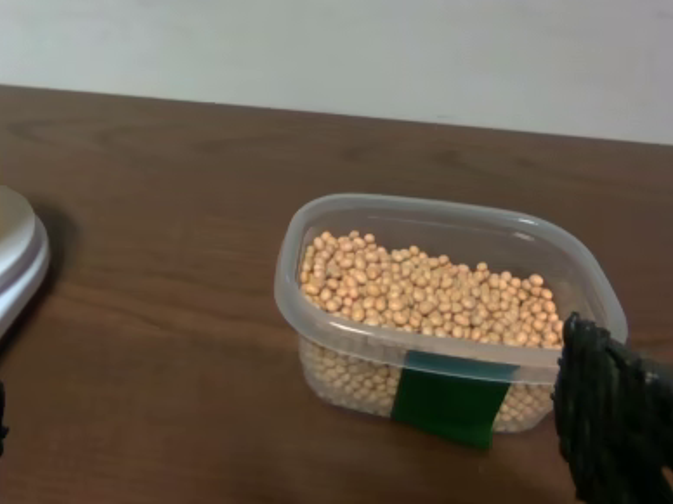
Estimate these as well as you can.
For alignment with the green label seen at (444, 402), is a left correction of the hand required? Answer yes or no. no
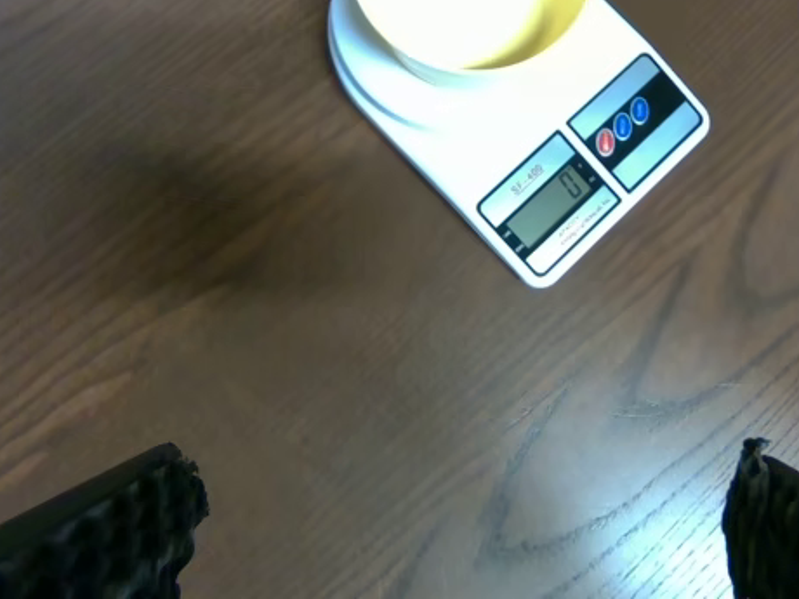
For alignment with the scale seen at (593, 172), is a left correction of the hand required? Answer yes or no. no
